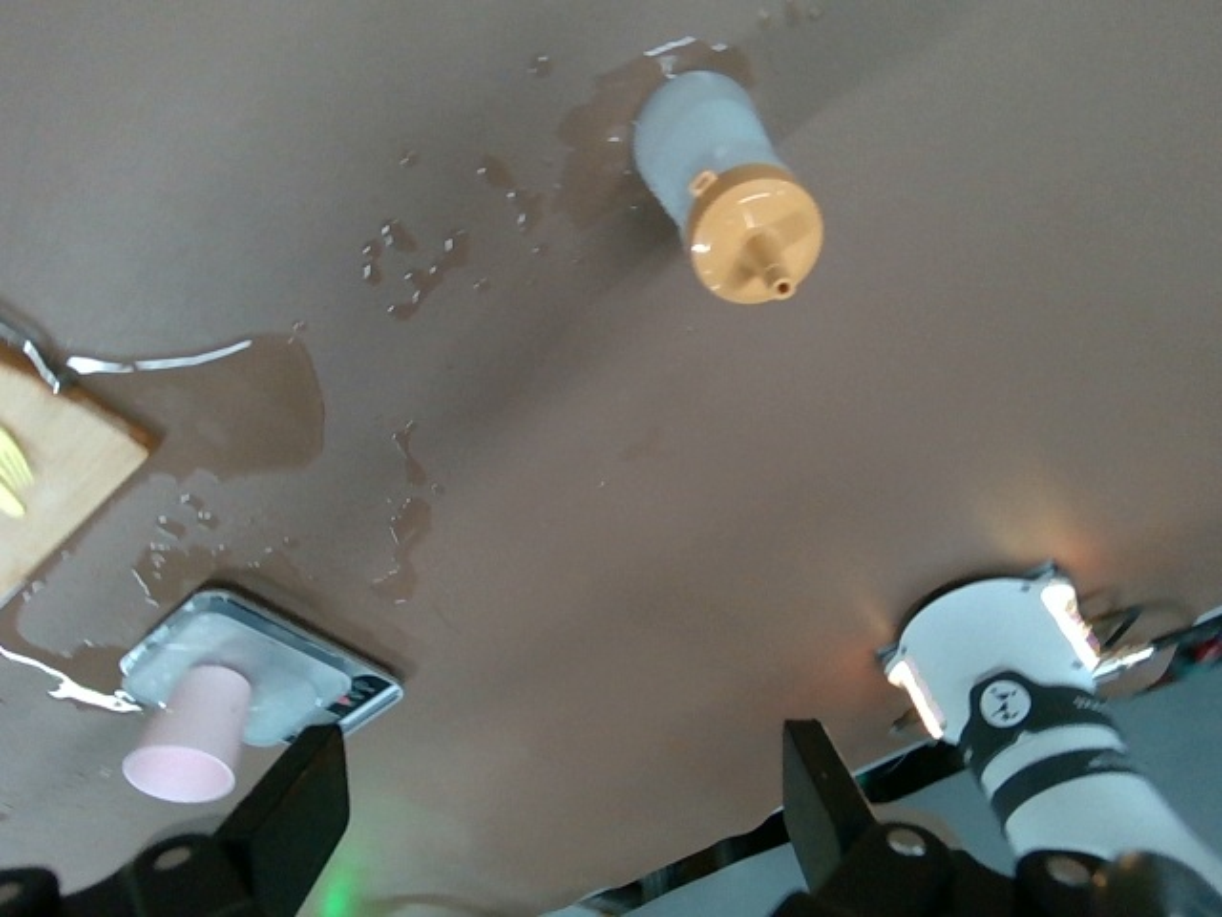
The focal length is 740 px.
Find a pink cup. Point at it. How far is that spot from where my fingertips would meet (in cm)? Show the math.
Where the fingertips would meet: at (566, 730), depth ≈ 16.4 cm
Pink cup: at (184, 763), depth ≈ 54.6 cm
Forward = object depth − fingertip depth = 54.6 − 16.4 = 38.2 cm
Right of the fingertips ≈ -31.1 cm
Down from the fingertips ≈ 16.5 cm
Straight-line distance = √(forward² + right² + down²) = √(38.2² + (-31.1)² + 16.5²) = 51.9 cm
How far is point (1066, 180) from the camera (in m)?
0.45
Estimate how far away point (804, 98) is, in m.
0.41
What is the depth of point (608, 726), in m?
0.79
